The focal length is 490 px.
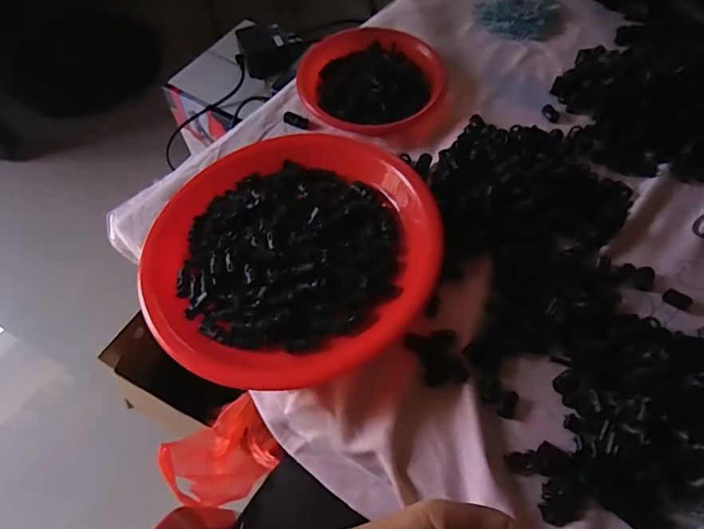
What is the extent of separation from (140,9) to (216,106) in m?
0.900

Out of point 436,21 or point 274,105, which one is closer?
point 274,105

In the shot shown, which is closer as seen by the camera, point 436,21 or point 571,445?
point 571,445

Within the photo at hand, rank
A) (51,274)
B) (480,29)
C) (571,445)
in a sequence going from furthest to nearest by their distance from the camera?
1. (51,274)
2. (480,29)
3. (571,445)

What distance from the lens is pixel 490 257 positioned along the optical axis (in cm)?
44.3

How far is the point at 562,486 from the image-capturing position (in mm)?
351

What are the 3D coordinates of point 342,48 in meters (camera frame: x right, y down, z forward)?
(-0.011, -0.252, 0.572)

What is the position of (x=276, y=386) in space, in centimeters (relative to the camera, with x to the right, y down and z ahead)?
(-5.6, 9.0, 36.0)

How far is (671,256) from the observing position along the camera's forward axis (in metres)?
0.440

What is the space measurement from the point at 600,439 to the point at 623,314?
11.0cm

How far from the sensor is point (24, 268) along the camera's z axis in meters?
2.056

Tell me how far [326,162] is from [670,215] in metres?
0.330

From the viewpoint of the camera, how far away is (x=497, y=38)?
0.594 m

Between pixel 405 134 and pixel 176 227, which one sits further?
pixel 405 134

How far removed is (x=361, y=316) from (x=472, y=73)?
340 mm

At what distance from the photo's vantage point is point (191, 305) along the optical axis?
1.352ft

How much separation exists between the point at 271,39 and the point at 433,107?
0.368 m

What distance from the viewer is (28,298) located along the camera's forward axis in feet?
7.177

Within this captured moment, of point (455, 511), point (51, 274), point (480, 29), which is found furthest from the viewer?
point (51, 274)

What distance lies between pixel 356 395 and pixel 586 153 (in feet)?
1.126

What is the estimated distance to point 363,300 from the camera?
0.404m

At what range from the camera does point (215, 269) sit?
419mm

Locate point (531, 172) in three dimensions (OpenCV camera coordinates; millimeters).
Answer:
(169, -87, 460)
